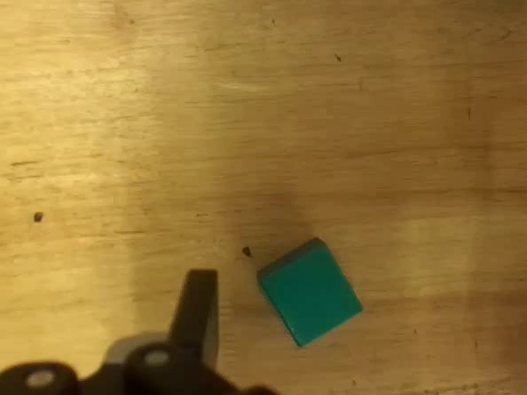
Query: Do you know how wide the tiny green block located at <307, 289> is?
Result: Maybe 0.031 m.
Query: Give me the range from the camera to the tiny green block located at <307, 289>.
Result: About 0.271 m from the camera.
